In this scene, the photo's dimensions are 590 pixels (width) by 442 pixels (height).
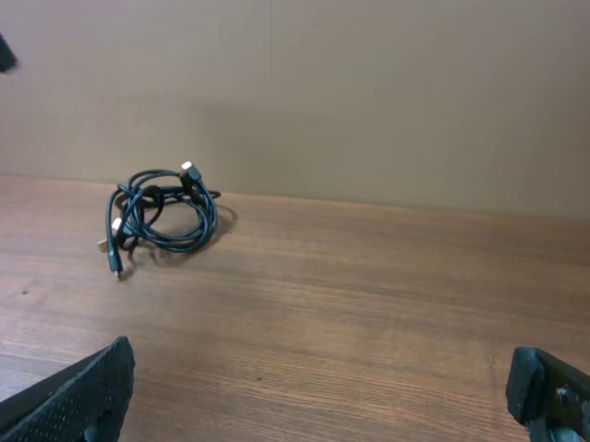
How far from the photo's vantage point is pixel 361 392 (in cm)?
30.6

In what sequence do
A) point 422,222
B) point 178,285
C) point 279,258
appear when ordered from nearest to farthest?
point 178,285 → point 279,258 → point 422,222

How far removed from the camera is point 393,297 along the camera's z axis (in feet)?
1.345

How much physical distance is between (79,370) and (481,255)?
47.9 cm

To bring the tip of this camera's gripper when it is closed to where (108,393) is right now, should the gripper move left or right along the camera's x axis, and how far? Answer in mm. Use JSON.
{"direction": "left", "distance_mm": 47}

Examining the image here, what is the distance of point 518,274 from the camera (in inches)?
17.17

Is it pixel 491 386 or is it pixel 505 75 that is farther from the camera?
pixel 505 75

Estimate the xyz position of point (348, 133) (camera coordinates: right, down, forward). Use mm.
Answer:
(81, -132, 594)

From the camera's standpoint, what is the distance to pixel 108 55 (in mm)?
639

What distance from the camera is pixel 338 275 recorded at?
452 mm

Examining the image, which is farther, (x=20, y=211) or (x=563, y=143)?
(x=20, y=211)

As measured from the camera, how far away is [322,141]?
2.003 feet

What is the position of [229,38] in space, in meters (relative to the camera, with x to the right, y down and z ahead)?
(-0.093, -0.263, 0.580)

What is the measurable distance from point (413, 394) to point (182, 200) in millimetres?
384

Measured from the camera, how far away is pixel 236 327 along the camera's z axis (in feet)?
1.250

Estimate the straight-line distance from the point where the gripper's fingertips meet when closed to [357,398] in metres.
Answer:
0.234

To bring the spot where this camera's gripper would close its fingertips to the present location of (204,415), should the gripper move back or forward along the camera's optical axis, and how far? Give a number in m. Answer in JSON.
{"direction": "forward", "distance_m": 0.202}

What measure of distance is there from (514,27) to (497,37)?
0.022 meters

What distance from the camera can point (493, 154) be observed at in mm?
552

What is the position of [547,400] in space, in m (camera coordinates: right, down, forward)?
(0.052, 0.037, 0.078)

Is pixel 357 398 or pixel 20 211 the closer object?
pixel 357 398

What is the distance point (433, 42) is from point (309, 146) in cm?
22.8

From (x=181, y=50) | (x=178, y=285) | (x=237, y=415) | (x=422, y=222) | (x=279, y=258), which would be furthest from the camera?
(x=181, y=50)

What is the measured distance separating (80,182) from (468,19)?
26.98 inches

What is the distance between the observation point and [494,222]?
0.551 m

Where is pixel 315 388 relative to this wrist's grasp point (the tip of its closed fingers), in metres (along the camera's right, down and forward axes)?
(0.009, 0.097, 0.218)

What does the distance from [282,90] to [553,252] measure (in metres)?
0.432
